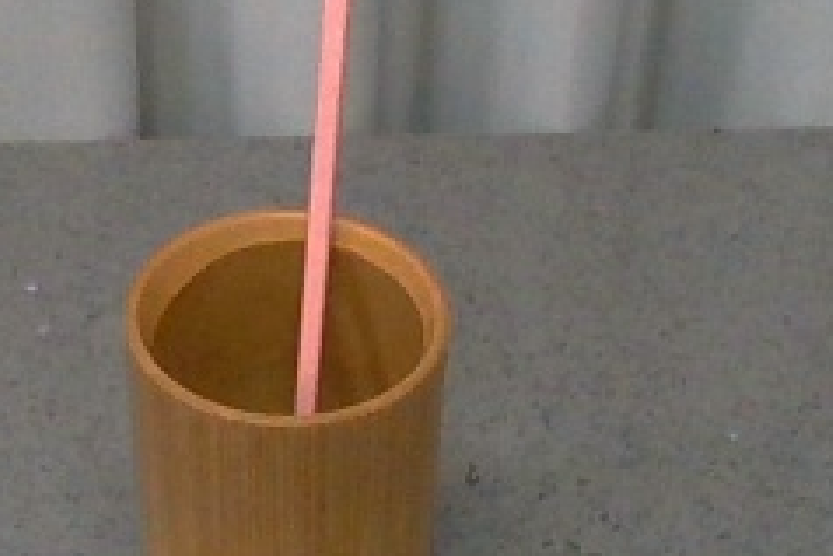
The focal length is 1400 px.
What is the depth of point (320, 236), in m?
0.358
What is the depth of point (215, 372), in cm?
38.1
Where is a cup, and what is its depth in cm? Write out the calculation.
Location: (288, 526)
Edges: (141, 484), (435, 484)
Apparent span = 435 − 141 = 294 px
Real span ≈ 7.3 cm
Depth = focal length × real span ÷ apparent span = 1400 × 7.3 ÷ 294 = 34.8 cm
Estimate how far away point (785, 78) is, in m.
0.664
